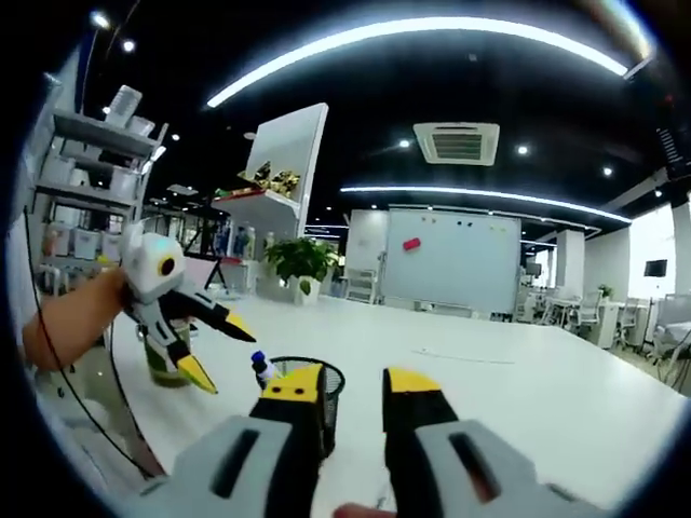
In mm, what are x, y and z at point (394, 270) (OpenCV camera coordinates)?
(240, 73, 1474)

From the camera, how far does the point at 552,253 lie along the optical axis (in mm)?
4533

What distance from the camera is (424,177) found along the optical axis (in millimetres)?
4051

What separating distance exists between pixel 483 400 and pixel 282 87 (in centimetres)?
330.3

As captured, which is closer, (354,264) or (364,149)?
(364,149)

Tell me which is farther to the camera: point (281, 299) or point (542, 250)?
point (542, 250)

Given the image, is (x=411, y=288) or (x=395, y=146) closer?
(x=411, y=288)

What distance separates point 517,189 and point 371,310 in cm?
418.7

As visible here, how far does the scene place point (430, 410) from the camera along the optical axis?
66 mm

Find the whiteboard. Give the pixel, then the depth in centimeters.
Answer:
[451,264], 132.7 centimeters

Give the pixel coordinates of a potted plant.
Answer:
(300, 259)

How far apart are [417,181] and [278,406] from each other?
15.185ft

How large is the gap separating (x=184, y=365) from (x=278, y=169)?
5.043 ft

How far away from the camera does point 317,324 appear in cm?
74.0

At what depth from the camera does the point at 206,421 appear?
0.174 metres

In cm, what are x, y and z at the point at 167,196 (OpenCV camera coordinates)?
(-508.0, -166.5, 433.7)

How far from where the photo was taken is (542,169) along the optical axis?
265.6cm

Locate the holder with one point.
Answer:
(328, 389)

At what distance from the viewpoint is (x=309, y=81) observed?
2.094 m

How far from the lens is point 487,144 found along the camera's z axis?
204.8 centimetres
